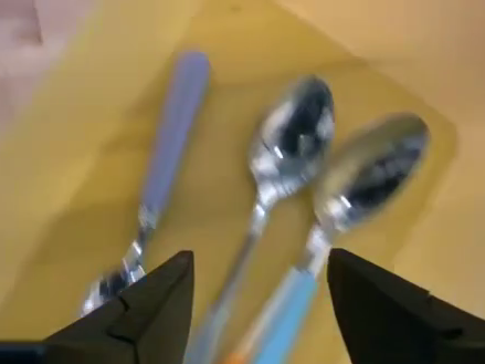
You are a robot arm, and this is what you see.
Depth aside, aligning with the all-metal spoon at (287, 126) needs a move of 1.8cm to the right and 3.1cm up.
Looking down the gripper's axis, the fingertips are behind the lavender handle at (162, 144) by 8.0cm.
To line the gripper up with the blue-and-orange handle at (280, 332), it needs to move 1.6cm to the right.
Measured against the claw, the lavender handle at (162, 144) lies left.
Along the gripper's pointing direction, the blue-and-orange handle at (280, 332) lies ahead of the fingertips by 5.5cm.
Counting only the direction the gripper points, the all-metal spoon at (287, 126) is ahead of the jaw tips by 7.7cm.
